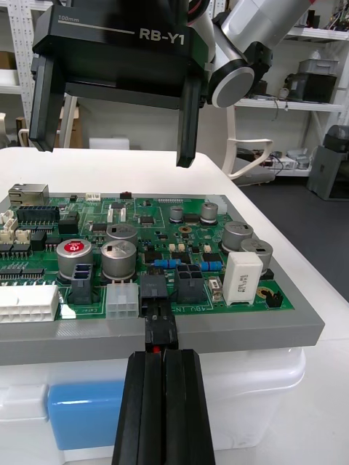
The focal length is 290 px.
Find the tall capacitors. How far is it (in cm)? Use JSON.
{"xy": [120, 256], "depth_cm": 14.3}
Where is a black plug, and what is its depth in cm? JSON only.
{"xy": [161, 325], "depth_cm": 11.4}
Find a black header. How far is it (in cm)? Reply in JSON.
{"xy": [155, 285], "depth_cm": 13.1}
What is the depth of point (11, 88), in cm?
231.0
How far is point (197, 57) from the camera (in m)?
0.185
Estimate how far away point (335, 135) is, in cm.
282.6
